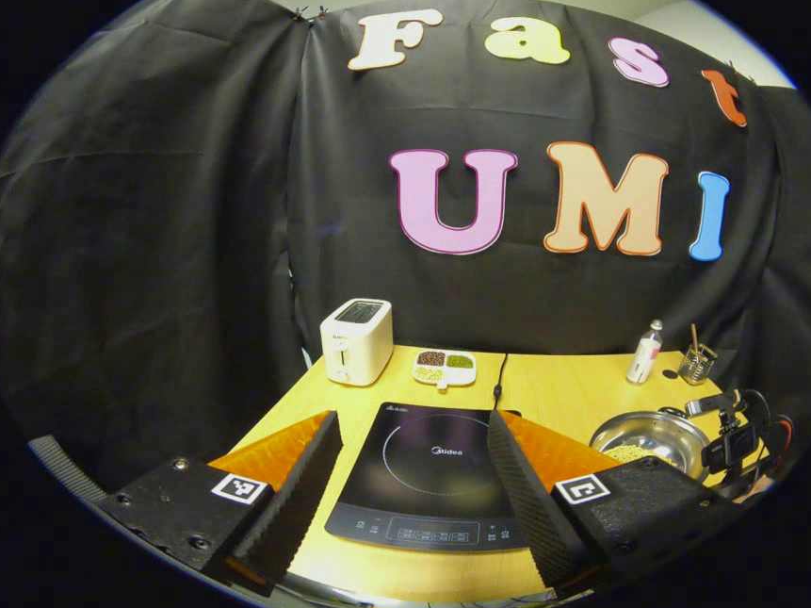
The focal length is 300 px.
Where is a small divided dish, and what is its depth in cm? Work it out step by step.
Pixel: (446, 368)
Edges: (413, 368), (476, 373)
Apparent span = sqrt((476 - 413)^2 + (373 - 368)^2) = 63 px
True span: about 15.9 cm
Depth = focal length * true span / apparent span = 300 * 15.9 / 63 = 75.7 cm
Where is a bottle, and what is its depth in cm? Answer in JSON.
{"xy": [652, 339], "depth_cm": 56.3}
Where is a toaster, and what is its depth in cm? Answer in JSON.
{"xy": [354, 330], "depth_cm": 63.3}
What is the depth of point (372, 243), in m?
0.83
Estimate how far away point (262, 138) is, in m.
0.68
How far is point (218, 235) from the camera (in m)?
0.62
